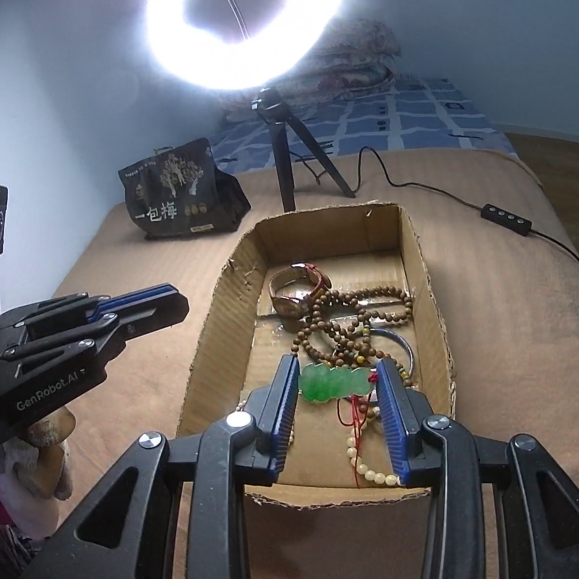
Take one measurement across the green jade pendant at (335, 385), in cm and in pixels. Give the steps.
Real size ≈ 1.4 cm
Opposite edges: (335, 366), (335, 399)
Size in the image = 399 - 366 = 33 px
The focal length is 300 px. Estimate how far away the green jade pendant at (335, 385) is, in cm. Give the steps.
Distance = focal length · real size / size in the image = 300 · 1.4 / 33 = 12.7 cm
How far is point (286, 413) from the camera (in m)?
0.087
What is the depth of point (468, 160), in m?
0.465
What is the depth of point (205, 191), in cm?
40.2
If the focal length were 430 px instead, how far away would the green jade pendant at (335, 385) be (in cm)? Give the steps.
Distance = focal length · real size / size in the image = 430 · 1.4 / 33 = 18.2 cm
